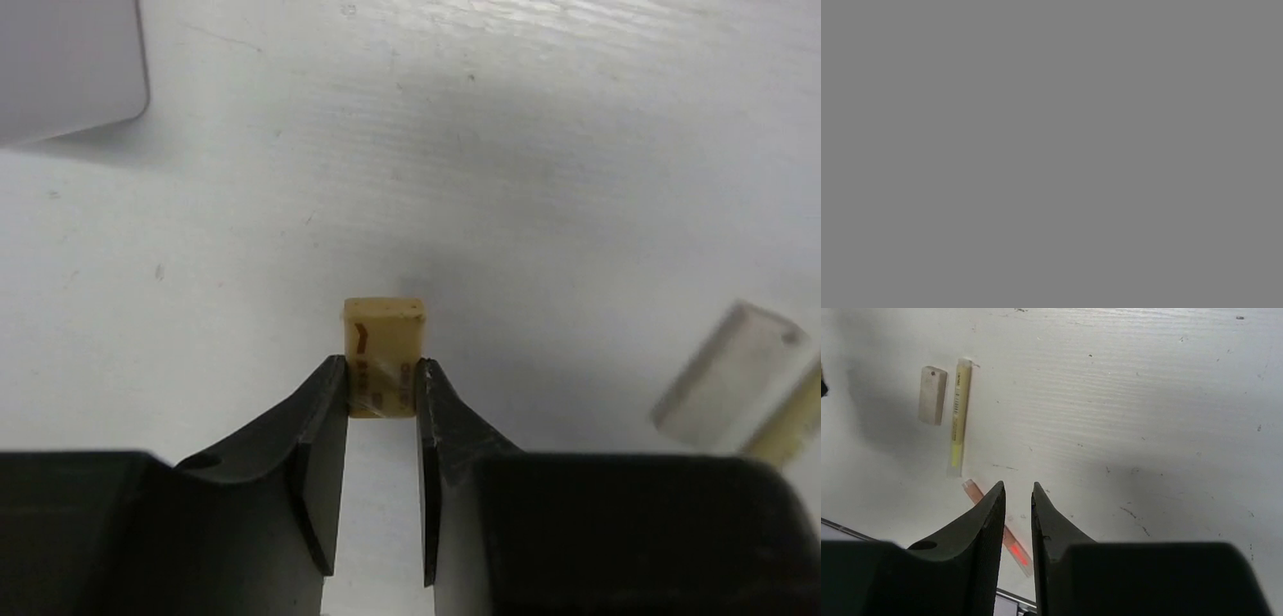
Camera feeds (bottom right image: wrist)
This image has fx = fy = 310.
> Lateral shift needed to align the end effector with the pinkish pencil at pixel (973, 490)? No need to be exact.
Left: 54 millimeters.
> how far ahead of the gripper tips is the pinkish pencil at pixel (973, 490) along its axis
No need to be exact.
88 millimeters.
> Determine the left-right offset of the grey eraser at pixel (932, 395) from the fingertips. No need to be exact.
Left: 88 millimeters.
> Forward gap along the gripper's pointing direction between gripper tips and the grey eraser at pixel (932, 395)? No need to be exact.
144 millimeters.
> How close are the fingertips to the thin yellowish pencil at pixel (960, 421), distance-wise? No need to be exact.
160 millimeters.
